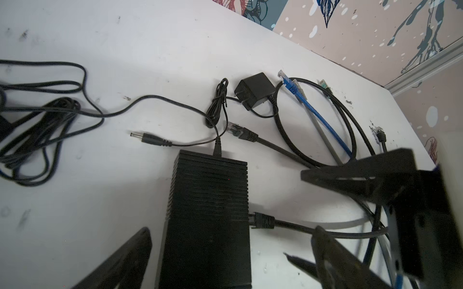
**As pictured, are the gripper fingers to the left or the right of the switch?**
Right.

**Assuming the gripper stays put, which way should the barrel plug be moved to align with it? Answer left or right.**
Right.

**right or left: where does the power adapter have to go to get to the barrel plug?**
Left.

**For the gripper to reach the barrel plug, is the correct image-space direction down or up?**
Up.

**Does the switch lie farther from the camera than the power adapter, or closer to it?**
Closer.

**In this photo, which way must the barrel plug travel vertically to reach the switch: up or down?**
Down.

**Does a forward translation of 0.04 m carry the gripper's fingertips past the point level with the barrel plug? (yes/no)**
No.

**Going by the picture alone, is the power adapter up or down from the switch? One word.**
Up.

